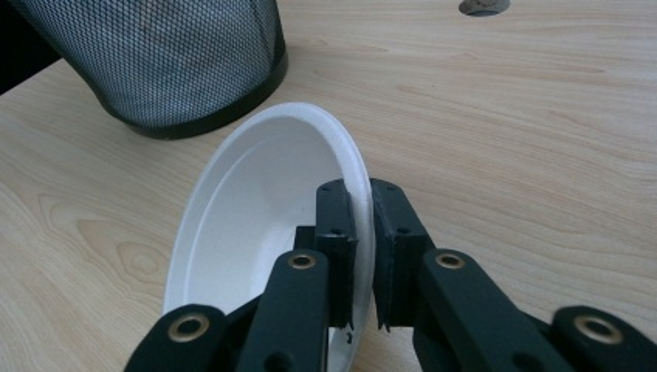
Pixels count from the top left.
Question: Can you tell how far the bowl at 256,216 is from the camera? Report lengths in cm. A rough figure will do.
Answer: About 19 centimeters.

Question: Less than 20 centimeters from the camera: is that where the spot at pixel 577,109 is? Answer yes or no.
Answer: No.

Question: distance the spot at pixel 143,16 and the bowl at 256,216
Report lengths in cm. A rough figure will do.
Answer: About 17 centimeters.

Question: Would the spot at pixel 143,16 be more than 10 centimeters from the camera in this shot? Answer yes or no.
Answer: Yes.

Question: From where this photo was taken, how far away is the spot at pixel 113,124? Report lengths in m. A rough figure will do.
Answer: About 0.35 meters.

